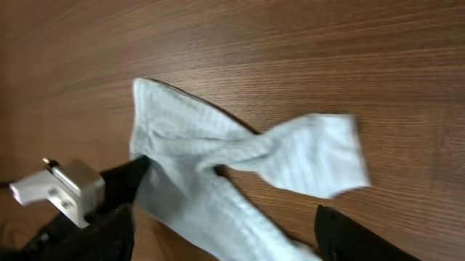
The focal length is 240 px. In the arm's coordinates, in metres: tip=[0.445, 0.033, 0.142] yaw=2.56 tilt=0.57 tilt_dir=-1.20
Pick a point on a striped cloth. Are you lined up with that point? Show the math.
Striped cloth: at (304, 156)
Going straight down, the gripper lands at: (303, 151)
Error right in the picture: about 0.001 m
Error up in the picture: about -0.005 m
Picture right, in the arm's axes = (cos(yaw), sin(yaw)) = (cos(2.56), sin(2.56)) = (-0.836, 0.549)
Picture up, in the arm's axes = (-sin(yaw), cos(yaw)) = (-0.549, -0.836)
Move = error right * picture right + error up * picture up = 0.001 * (-0.836, 0.549) + (-0.005) * (-0.549, -0.836) = (0.002, 0.005) m
Target = tip + move = (0.445, 0.033) + (0.002, 0.005) = (0.447, 0.038) m
Distance to move = sqrt(0.002^2 + 0.005^2) = 0.005 m
Lined up (within 0.02 m)? 0.005 < 0.02, so yes
